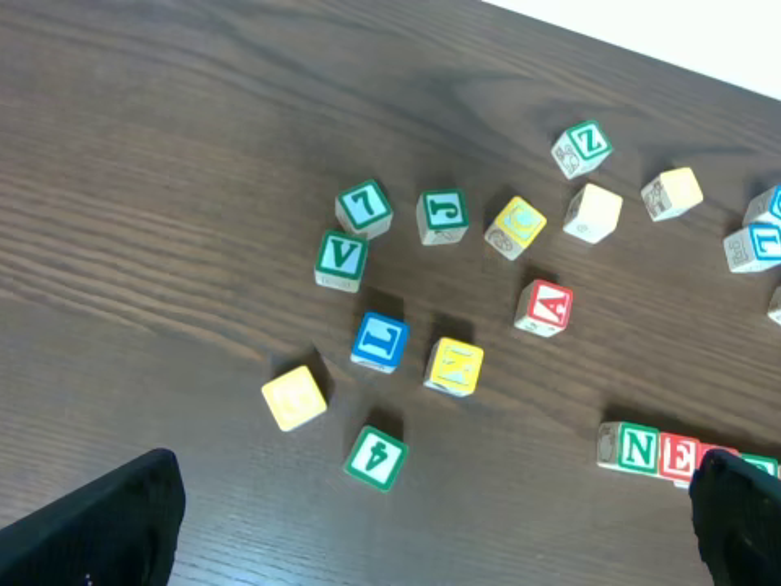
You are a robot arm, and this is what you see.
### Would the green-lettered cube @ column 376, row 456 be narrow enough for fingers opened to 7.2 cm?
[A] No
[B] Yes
B

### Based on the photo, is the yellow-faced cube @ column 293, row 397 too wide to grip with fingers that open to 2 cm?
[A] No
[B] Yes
B

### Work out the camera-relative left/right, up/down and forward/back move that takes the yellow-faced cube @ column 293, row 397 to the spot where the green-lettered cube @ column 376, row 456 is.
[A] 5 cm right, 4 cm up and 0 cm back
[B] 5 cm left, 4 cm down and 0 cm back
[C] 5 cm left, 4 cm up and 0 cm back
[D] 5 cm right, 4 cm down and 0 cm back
D

